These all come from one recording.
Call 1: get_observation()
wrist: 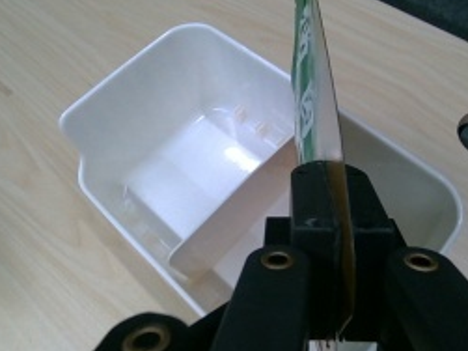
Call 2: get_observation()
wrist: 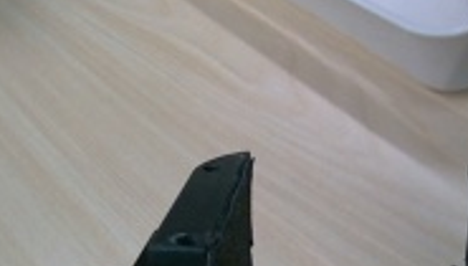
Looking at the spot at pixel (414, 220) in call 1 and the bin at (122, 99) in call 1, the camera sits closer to the spot at pixel (414, 220) in call 1.
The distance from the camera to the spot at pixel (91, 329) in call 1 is 30.6cm.
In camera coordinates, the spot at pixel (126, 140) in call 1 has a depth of 32.5cm.
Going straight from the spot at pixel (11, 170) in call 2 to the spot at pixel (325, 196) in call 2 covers 16.4cm.
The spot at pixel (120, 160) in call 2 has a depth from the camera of 26.6cm.
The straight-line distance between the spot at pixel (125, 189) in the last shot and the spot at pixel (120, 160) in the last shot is 1.6cm.
